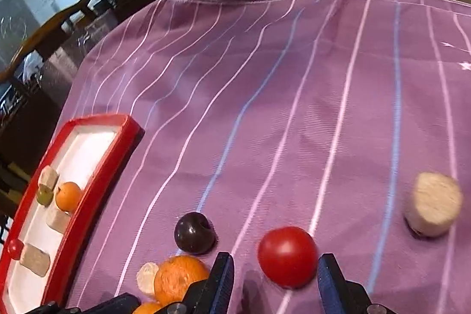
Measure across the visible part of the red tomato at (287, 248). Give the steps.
Physical size ≈ 3.2 cm
Opposite edges: (287, 226), (287, 288)
Apparent size = 288 - 226 = 62 px
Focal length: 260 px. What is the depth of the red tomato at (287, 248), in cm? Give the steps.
Distance from the camera = focal length · physical size / apparent size = 260 · 3.2 / 62 = 13.4 cm
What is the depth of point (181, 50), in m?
0.334
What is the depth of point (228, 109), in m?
0.229
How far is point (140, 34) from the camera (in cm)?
37.2
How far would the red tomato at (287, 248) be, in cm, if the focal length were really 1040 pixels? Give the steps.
Distance from the camera = focal length · physical size / apparent size = 1040 · 3.2 / 62 = 53.7 cm
